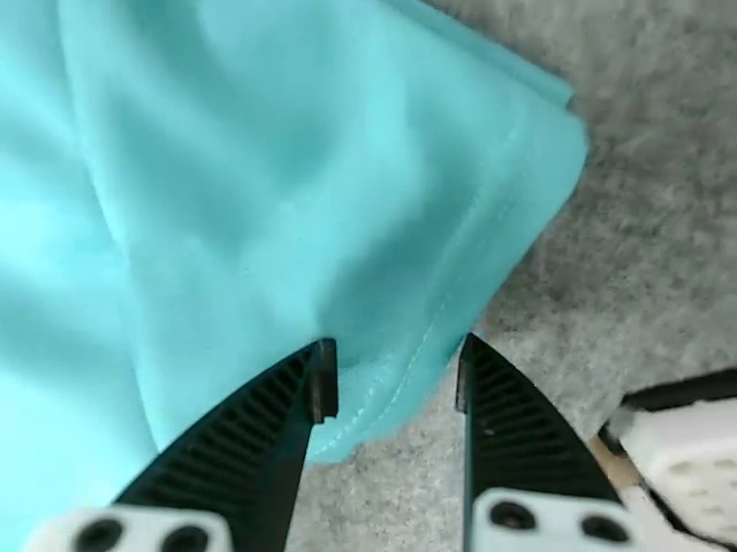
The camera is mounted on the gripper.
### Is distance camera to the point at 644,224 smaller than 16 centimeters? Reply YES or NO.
YES

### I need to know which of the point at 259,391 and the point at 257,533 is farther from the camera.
The point at 259,391

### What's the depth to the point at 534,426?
~9.5 centimeters

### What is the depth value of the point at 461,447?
~14.7 centimeters

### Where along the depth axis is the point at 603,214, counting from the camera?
~12.3 centimeters

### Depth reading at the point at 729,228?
~12.2 centimeters

